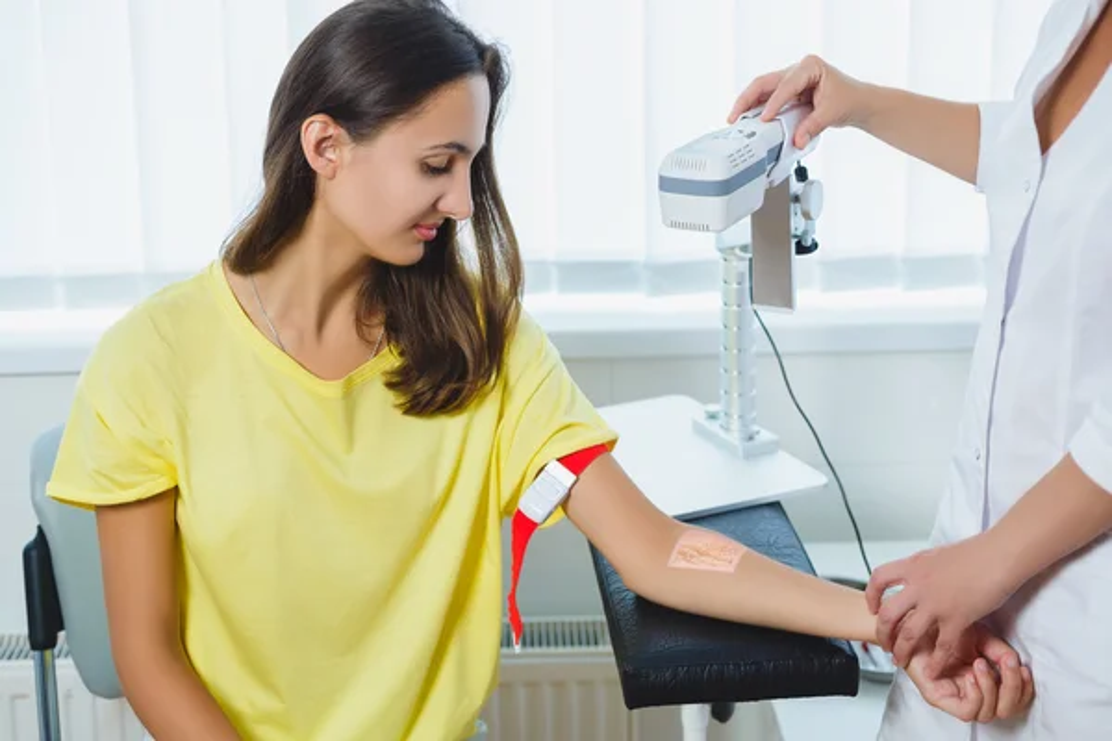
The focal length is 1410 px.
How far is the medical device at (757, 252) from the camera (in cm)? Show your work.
Endpoints: (717, 129), (768, 452)
Physical size ≈ 34.6 cm
Size in the image = √((768 - 717)² + (452 - 129)²) = 327 px
Distance = focal length · physical size / size in the image = 1410 · 34.6 / 327 = 149.2 cm
